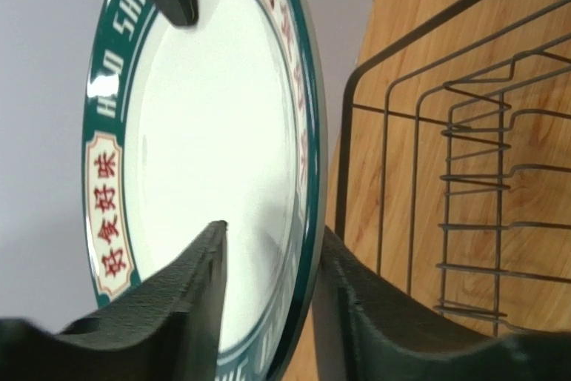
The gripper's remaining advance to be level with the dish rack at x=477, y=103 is 241 mm.
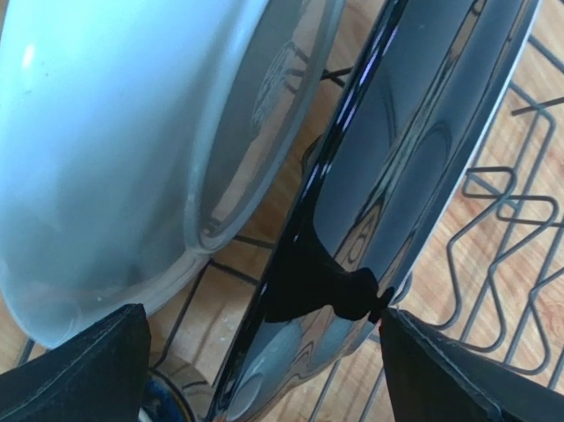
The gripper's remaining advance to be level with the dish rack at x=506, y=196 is 178 mm.
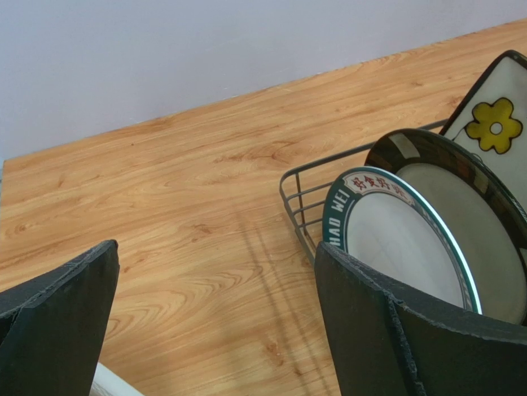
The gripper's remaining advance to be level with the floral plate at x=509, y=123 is 178 mm.
